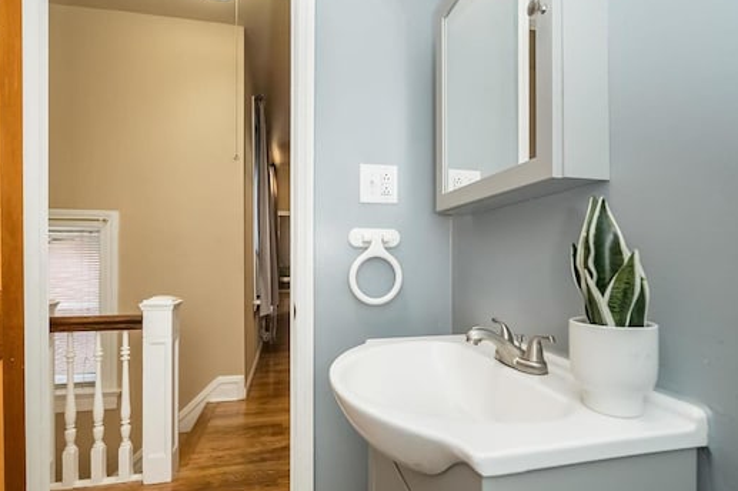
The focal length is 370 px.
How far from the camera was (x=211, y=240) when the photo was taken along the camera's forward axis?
278 centimetres

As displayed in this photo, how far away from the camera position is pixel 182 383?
257 centimetres

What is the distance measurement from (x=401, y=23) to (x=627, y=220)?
967 millimetres

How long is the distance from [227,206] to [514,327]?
239 centimetres

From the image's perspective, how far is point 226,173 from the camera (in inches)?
110

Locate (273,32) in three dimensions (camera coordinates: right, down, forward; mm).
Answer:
(-704, -1574, 2876)

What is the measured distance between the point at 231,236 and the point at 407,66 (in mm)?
2002

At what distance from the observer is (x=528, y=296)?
87 centimetres

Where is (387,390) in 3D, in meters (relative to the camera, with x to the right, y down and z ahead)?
(0.05, 0.35, 0.88)

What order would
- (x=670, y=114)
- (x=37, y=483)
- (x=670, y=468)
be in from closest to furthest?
(x=670, y=468) < (x=670, y=114) < (x=37, y=483)

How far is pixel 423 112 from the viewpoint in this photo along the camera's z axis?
1240 mm

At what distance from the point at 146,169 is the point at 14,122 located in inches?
72.9

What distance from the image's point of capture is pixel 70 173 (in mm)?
2585

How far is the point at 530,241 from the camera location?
2.86 feet

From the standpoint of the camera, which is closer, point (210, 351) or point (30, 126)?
point (30, 126)

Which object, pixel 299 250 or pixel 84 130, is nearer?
pixel 299 250

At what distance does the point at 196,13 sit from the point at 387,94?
7.31 ft

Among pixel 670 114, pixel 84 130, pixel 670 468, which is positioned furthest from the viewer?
pixel 84 130

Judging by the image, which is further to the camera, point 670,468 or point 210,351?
point 210,351

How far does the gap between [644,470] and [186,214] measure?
113 inches

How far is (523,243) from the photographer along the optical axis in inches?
35.3

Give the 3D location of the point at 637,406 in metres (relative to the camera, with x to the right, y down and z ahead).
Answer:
(0.37, 0.22, 0.49)

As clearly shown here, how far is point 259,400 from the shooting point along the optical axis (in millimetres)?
2816
